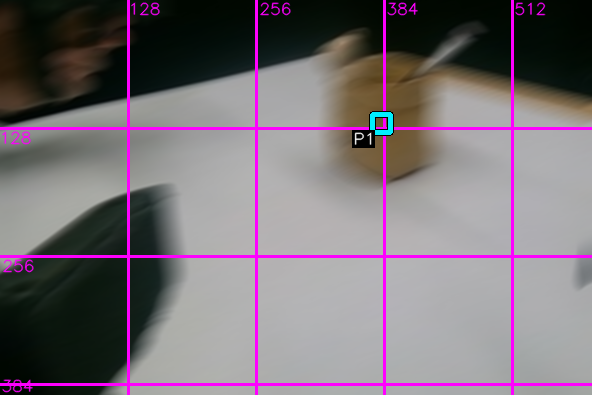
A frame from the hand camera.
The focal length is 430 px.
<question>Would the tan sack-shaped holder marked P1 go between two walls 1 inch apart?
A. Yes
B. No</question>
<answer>B</answer>
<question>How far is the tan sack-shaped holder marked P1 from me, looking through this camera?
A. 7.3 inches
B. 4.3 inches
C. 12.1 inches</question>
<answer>C</answer>
